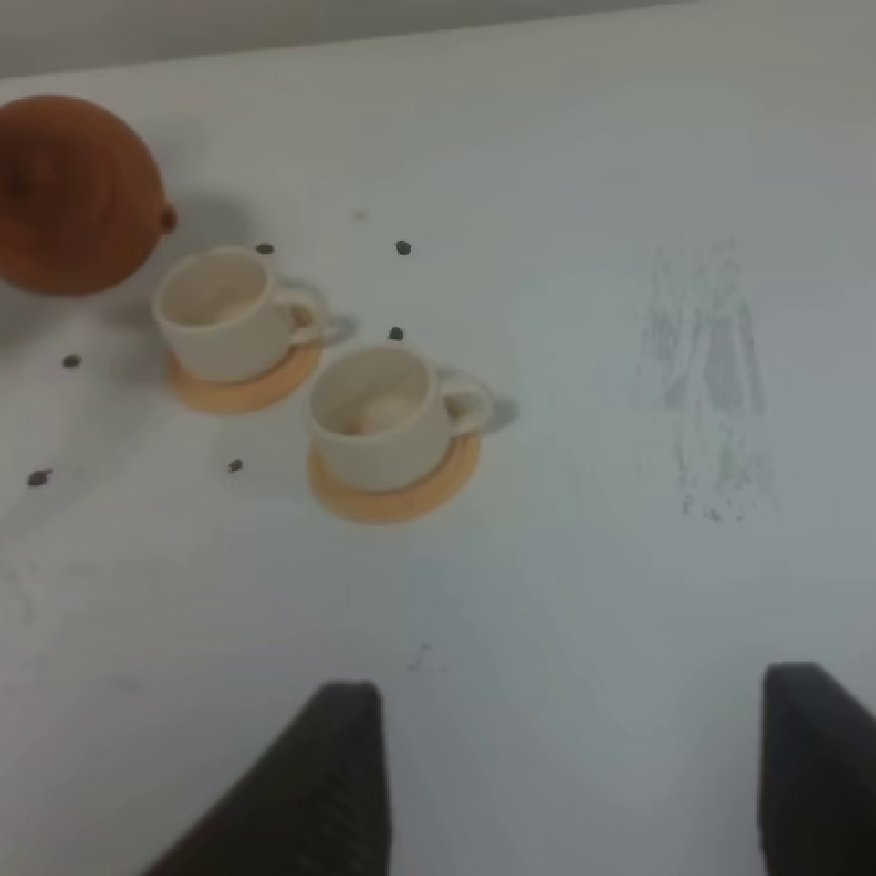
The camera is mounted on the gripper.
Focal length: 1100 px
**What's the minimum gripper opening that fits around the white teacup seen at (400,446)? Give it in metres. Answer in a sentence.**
The true width of the white teacup seen at (400,446) is 0.058 m.

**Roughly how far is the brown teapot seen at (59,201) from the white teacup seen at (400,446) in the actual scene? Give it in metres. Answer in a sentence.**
Between the brown teapot seen at (59,201) and the white teacup seen at (400,446), the distance is 0.169 m.

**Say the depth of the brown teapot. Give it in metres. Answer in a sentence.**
The brown teapot sits 0.444 m from the camera.

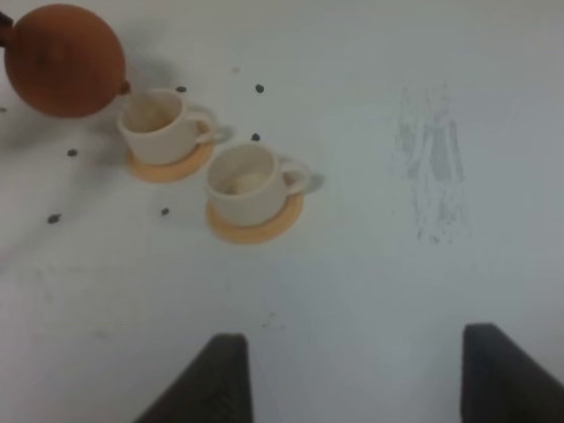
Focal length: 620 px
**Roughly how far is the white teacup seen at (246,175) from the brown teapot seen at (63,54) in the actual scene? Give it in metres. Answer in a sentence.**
Between the white teacup seen at (246,175) and the brown teapot seen at (63,54), the distance is 0.153 m.

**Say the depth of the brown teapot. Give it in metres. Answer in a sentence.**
The brown teapot sits 0.438 m from the camera.

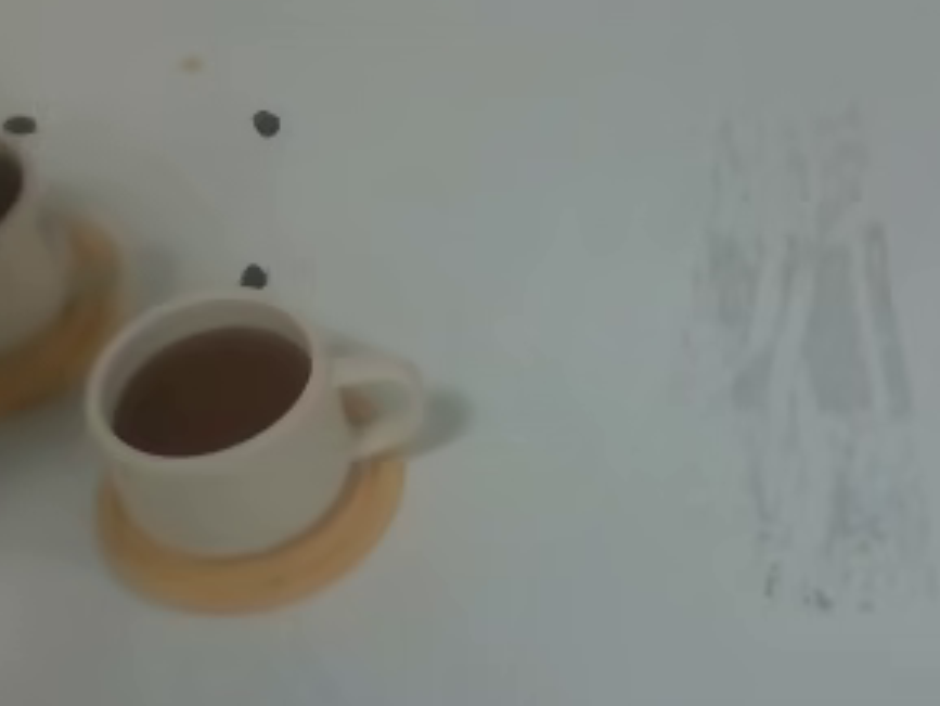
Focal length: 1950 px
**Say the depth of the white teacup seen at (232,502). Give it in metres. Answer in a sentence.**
The white teacup seen at (232,502) sits 0.431 m from the camera.

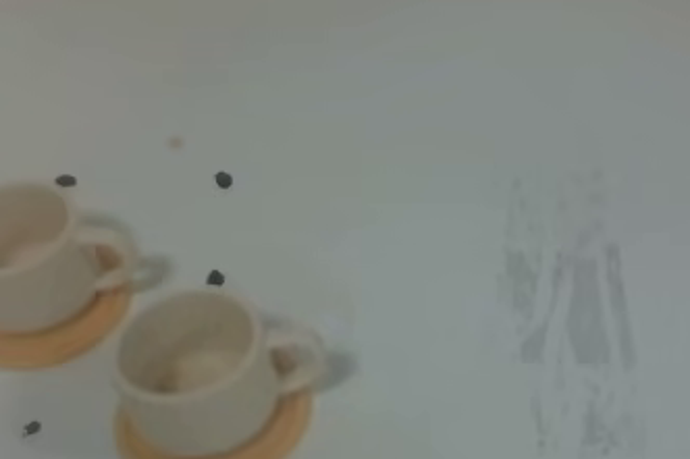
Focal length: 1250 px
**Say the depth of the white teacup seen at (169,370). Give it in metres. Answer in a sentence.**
The white teacup seen at (169,370) sits 0.466 m from the camera.

